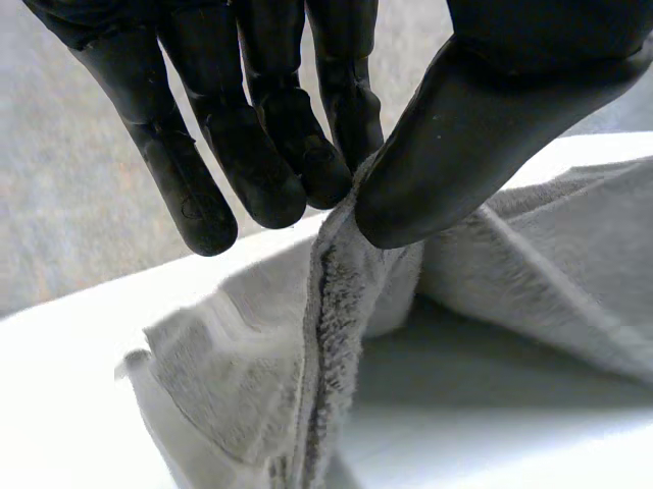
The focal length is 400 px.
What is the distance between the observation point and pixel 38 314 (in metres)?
0.56

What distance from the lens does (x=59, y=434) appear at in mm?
272

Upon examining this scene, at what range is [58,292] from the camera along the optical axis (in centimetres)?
60.6

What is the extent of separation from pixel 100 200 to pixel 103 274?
0.383ft

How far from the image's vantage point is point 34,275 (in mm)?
590

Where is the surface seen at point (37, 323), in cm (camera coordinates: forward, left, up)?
(51.6, 37.7, -9.8)

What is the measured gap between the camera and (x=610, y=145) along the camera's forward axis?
2.459 ft

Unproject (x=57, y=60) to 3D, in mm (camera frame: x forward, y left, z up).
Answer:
(550, 374, 260)

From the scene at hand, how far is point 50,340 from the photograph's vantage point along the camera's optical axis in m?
0.44

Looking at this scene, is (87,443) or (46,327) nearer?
(87,443)

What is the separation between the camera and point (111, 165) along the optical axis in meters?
0.60

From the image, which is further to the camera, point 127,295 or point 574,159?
point 574,159

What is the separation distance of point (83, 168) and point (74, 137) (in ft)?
0.15

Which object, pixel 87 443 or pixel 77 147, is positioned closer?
pixel 87 443

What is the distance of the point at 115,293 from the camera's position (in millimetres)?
557

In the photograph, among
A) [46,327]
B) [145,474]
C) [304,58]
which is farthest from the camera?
[304,58]

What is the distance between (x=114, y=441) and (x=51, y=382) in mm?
142

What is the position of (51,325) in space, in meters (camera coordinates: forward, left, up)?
(0.493, 0.343, -0.097)

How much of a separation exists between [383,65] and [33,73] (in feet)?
1.81

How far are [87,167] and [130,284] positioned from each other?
186 mm

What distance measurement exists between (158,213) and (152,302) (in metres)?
0.20

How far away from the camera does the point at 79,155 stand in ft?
1.91

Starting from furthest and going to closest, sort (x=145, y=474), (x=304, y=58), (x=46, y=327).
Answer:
(x=304, y=58), (x=46, y=327), (x=145, y=474)
